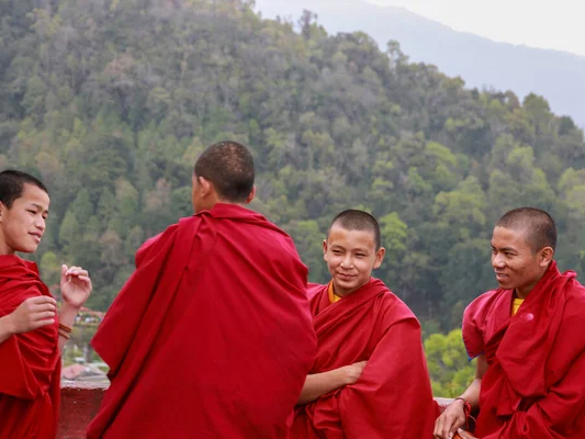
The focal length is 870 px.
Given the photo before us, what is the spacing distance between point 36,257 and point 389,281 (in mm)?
17267

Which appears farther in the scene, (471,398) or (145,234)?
(145,234)

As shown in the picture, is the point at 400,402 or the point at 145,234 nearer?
the point at 400,402

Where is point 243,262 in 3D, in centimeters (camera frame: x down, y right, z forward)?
(14, -16, 276)

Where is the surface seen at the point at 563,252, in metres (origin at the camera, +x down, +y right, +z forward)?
(1.62, 13.10, 42.09)

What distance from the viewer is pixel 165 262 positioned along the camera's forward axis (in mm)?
2733

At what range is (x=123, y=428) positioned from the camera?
8.85 feet

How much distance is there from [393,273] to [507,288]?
40435mm

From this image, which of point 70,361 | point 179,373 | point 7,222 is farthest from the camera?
point 70,361

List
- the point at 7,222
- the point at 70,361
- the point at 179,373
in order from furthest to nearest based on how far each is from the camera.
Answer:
the point at 70,361
the point at 7,222
the point at 179,373

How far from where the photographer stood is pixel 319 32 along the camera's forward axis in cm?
5733

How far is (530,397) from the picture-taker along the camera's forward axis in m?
3.06

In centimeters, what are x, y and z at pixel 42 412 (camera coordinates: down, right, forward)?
(69, -89, 309)

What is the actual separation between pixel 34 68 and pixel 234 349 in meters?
49.4

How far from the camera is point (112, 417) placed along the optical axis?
2.76 m

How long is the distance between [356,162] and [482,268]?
10.0m

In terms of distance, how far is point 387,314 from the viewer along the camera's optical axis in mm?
3164

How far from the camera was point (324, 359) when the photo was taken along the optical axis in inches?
124

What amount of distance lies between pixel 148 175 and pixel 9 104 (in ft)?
31.6

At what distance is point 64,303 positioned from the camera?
314 cm

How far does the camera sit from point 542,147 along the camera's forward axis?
5017cm

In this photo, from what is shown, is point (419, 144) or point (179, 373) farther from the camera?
point (419, 144)

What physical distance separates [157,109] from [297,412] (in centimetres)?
4770
